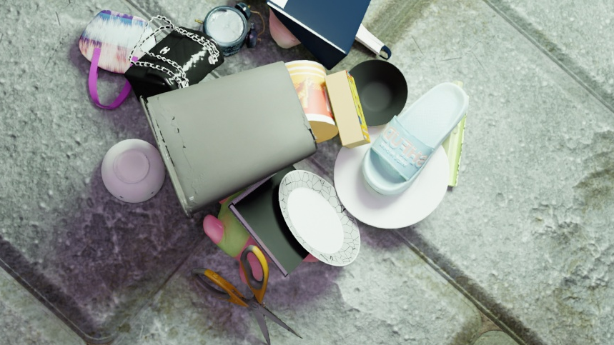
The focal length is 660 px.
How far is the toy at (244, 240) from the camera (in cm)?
115.2
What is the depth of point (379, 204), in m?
1.198
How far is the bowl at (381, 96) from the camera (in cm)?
123.6
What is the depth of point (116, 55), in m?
1.152
